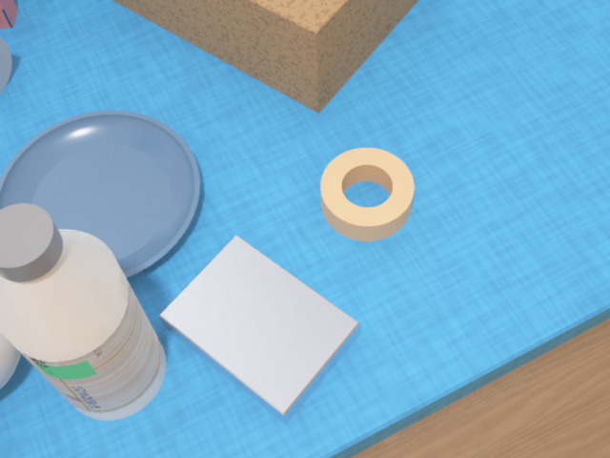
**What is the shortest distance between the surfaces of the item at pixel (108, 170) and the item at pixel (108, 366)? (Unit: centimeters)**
About 1.8 centimetres

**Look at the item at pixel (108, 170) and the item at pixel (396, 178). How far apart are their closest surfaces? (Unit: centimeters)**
About 7.7 centimetres

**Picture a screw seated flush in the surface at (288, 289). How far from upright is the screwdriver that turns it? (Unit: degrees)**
About 0°

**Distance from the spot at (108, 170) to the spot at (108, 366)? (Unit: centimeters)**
About 17.9 centimetres

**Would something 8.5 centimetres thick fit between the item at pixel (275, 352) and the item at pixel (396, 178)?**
No

